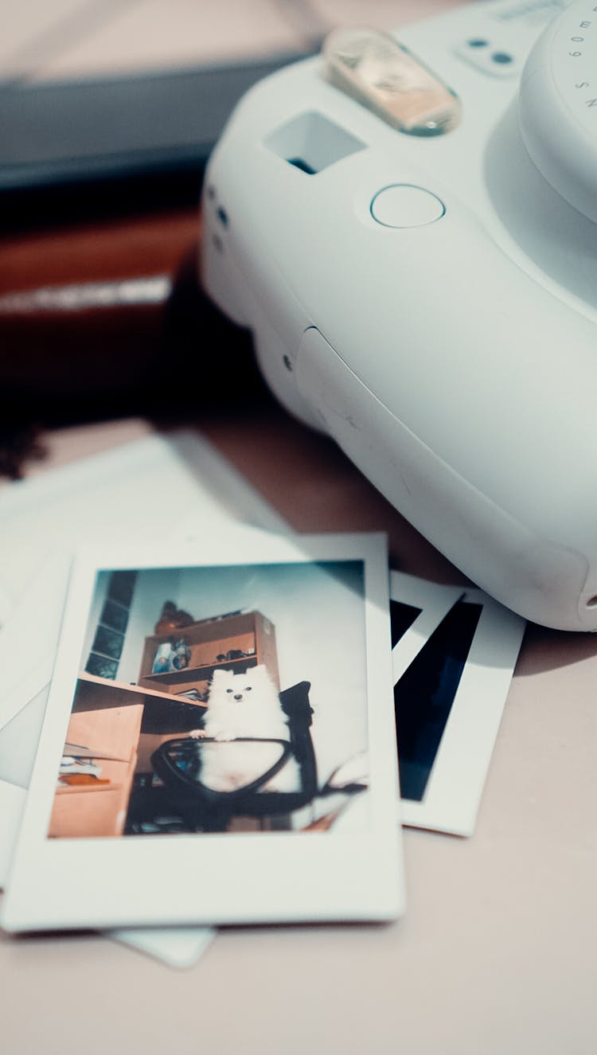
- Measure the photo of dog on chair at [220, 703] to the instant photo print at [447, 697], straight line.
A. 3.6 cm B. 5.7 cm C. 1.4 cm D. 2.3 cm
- A
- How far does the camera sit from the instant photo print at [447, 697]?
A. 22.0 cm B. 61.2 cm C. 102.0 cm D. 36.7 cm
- A
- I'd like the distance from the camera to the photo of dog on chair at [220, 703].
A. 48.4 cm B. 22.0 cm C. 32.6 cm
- B
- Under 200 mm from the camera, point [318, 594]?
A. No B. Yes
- A
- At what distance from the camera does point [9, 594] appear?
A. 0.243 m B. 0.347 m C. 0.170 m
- A
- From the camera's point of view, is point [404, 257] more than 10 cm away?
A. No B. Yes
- B
